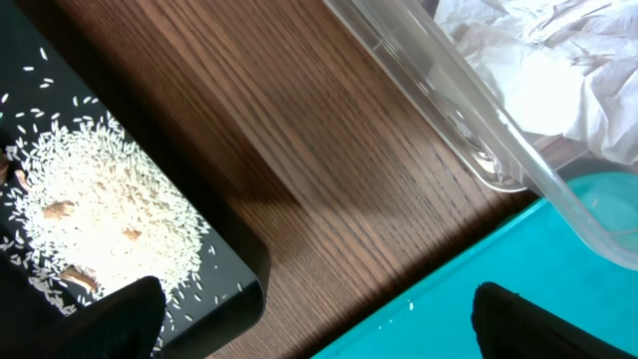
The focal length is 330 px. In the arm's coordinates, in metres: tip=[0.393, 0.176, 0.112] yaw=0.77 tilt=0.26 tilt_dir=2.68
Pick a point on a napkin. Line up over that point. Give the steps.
Napkin: pixel (558, 70)
Going straight down, the gripper lands at: (335, 195)
Offset right in the image ≈ 0.119 m
Offset up in the image ≈ 0.077 m
Image right, in the arm's axes = (cos(yaw), sin(yaw)) = (cos(0.77), sin(0.77)) = (0.718, 0.696)
Image up, in the arm's axes = (-sin(yaw), cos(yaw)) = (-0.696, 0.718)
Move = offset right * image right + offset up * image up = 0.119 * (0.718, 0.696) + 0.077 * (-0.696, 0.718) = (0.032, 0.138) m
Target = tip + move = (0.393, 0.176) + (0.032, 0.138) = (0.425, 0.314) m
Distance to move = sqrt(0.032^2 + 0.138^2) = 0.142 m
Lined up before moving (within 0.02 m)? 0.142 >= 0.02, so no
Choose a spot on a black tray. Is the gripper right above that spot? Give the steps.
Black tray: pixel (214, 253)
Going straight down, the gripper lands at: (335, 195)
Offset right in the image ≈ -0.083 m
Offset up in the image ≈ -0.044 m
Image right, in the arm's axes = (cos(yaw), sin(yaw)) = (cos(0.77), sin(0.77)) = (0.718, 0.696)
Image up, in the arm's axes = (-sin(yaw), cos(yaw)) = (-0.696, 0.718)
Move = offset right * image right + offset up * image up = -0.083 * (0.718, 0.696) + (-0.044) * (-0.696, 0.718) = (-0.029, -0.089) m
Target = tip + move = (0.393, 0.176) + (-0.029, -0.089) = (0.364, 0.087) m
Distance to move = sqrt((-0.029)^2 + (-0.089)^2) = 0.094 m
Lined up (within 0.02 m)? 0.094 >= 0.02, so no
